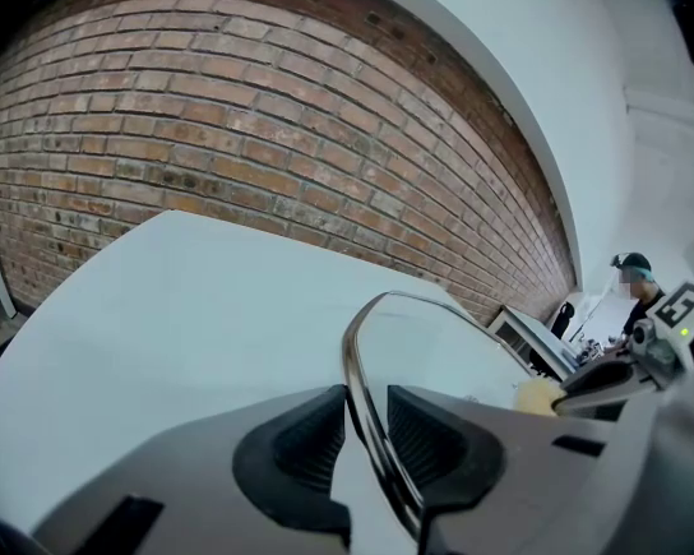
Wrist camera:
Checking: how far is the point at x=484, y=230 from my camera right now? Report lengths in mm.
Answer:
723 millimeters, roughly.
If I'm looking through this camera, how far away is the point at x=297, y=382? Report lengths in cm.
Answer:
Its depth is about 15.8 centimeters.
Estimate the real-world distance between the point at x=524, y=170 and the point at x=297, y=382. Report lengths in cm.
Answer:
Somewhere around 111.1 centimeters.
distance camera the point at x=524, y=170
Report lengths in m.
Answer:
Depth: 0.605 meters.
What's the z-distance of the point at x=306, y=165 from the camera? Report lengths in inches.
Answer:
18.5 inches, roughly.
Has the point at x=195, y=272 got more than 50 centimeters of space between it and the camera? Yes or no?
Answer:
No.
